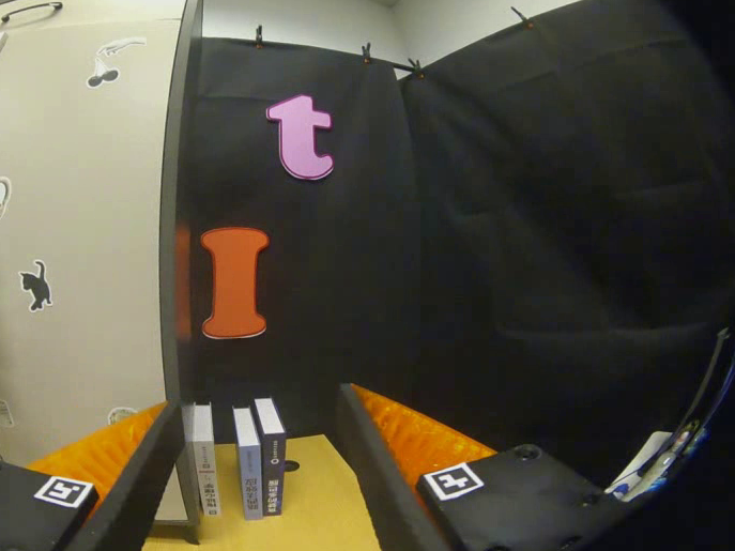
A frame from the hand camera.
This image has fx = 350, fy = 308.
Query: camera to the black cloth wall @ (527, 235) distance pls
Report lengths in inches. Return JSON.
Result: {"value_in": 33.7}
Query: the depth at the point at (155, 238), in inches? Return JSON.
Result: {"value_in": 12.6}
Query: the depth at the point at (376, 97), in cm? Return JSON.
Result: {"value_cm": 104.1}
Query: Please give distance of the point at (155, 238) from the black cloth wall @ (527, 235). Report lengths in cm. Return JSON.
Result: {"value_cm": 86.7}
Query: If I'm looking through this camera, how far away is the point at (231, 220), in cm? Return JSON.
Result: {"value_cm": 82.8}
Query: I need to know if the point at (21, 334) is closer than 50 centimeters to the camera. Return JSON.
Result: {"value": true}
